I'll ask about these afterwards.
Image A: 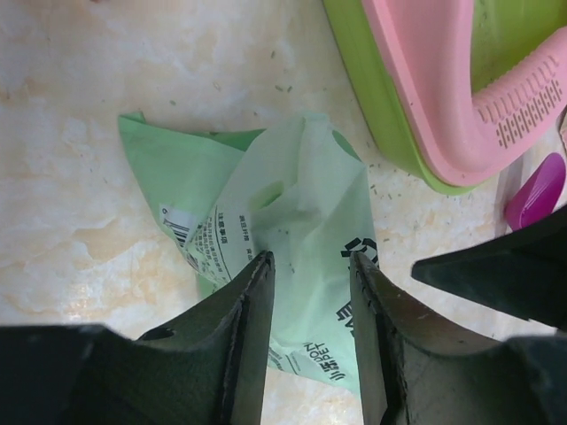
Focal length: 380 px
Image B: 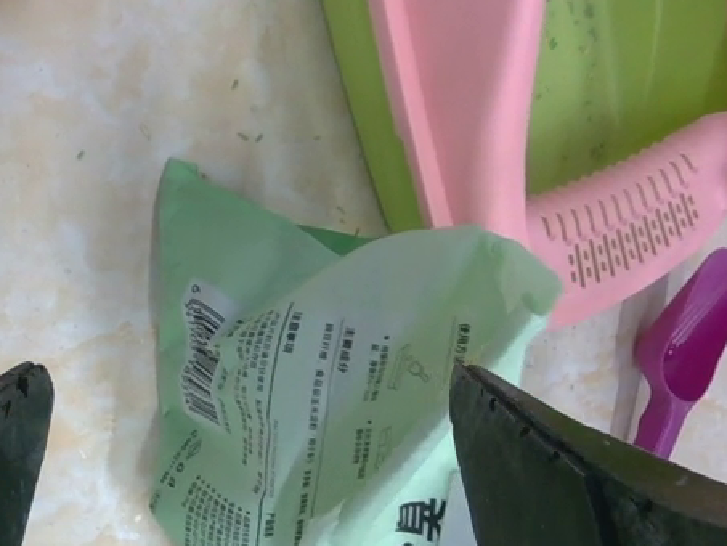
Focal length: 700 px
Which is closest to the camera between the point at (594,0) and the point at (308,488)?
the point at (308,488)
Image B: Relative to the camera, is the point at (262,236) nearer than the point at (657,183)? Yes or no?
yes
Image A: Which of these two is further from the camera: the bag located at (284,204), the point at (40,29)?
the point at (40,29)
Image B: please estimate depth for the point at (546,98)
20.3 inches
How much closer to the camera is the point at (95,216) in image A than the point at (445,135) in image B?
2.4 inches
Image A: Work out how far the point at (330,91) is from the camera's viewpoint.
14.2 inches
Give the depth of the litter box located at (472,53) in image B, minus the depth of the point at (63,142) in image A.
2.1 inches
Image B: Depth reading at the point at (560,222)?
16.0 inches
